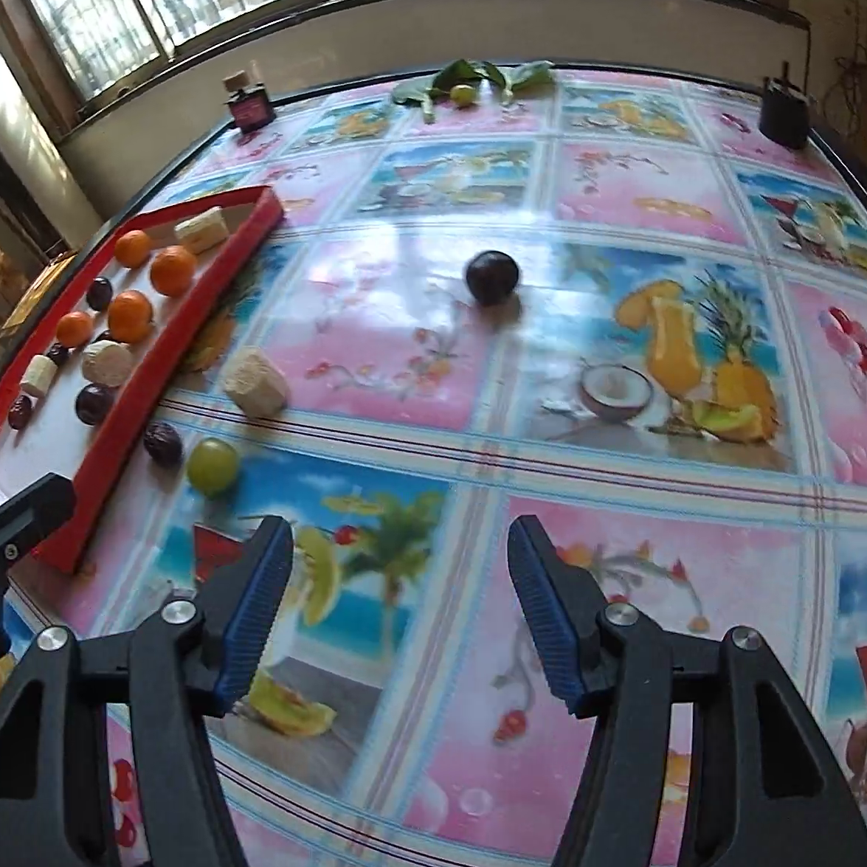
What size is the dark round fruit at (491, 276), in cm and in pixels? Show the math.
True size ≈ 2.5 cm
Edge pixels: (473, 258), (510, 294)
Apparent size = sqrt((510 - 473)^2 + (294 - 258)^2) = 52 px
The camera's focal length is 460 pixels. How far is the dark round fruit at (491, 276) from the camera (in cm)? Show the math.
Depth = focal length * true size / apparent size = 460 * 2.5 / 52 = 22.1 cm
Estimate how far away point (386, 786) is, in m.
0.110
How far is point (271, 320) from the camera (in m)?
0.252
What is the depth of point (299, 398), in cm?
21.5
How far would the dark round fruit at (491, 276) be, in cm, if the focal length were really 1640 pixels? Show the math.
Depth = focal length * true size / apparent size = 1640 * 2.5 / 52 = 78.8 cm
